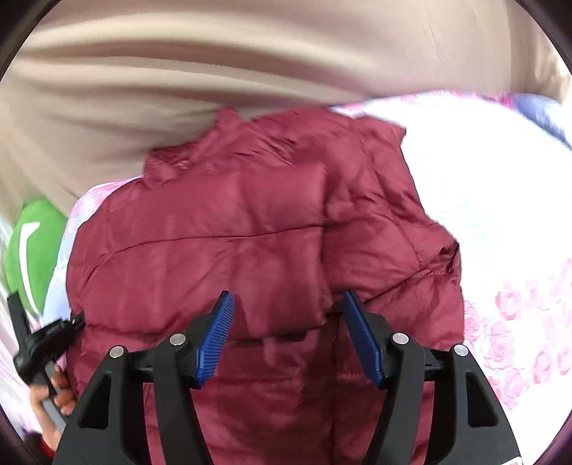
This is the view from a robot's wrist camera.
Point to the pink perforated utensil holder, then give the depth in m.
Not visible
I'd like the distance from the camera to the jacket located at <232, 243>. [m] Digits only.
0.143
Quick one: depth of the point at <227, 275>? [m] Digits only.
0.134
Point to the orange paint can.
Not in frame
